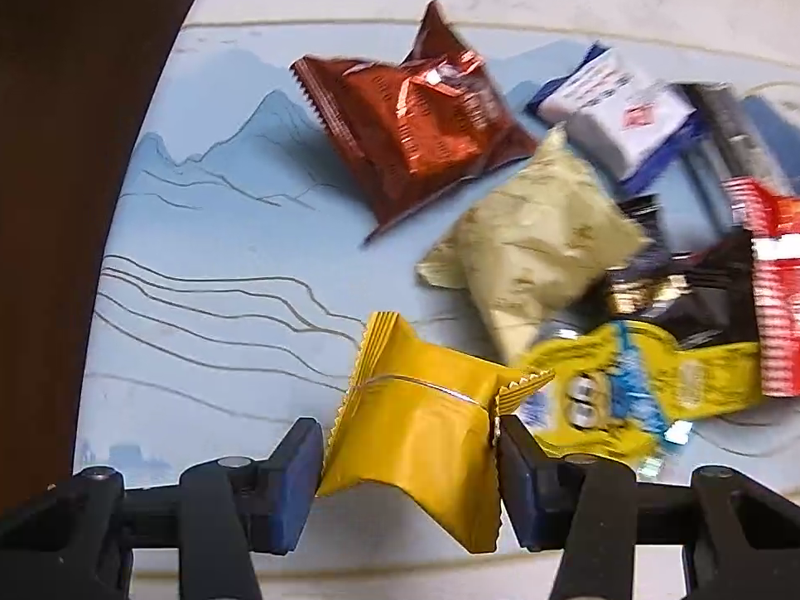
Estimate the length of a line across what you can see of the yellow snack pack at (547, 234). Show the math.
True span ≈ 6.2 cm
Edges: (475, 303), (601, 184)
Span in pixels = √((601 − 475)² + (303 − 184)²) = 173 px
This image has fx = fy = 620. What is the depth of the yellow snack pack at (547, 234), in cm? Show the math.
Distance = focal length × true span / span in pixels = 620 × 6.2 / 173 = 22.2 cm
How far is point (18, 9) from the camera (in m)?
1.481
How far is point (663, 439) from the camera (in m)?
0.212
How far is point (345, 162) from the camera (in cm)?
25.4
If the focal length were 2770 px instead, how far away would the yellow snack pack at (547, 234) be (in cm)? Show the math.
Distance = focal length × true span / span in pixels = 2770 × 6.2 / 173 = 99.3 cm
